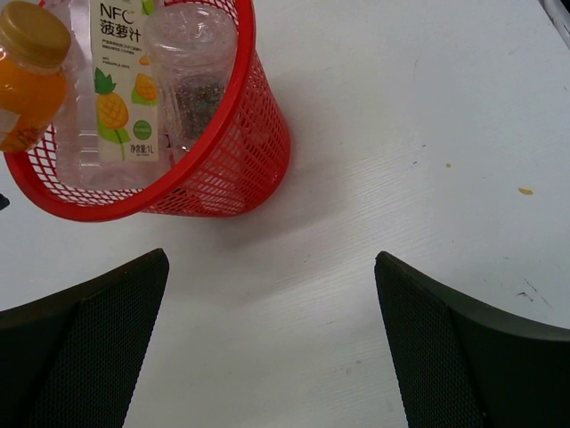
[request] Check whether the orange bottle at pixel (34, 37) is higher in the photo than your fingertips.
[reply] Yes.
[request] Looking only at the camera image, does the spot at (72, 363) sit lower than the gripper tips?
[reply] Yes.
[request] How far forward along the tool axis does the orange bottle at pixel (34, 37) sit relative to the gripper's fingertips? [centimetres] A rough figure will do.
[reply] 16 cm.
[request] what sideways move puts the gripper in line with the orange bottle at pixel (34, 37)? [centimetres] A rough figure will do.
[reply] It's 16 cm left.
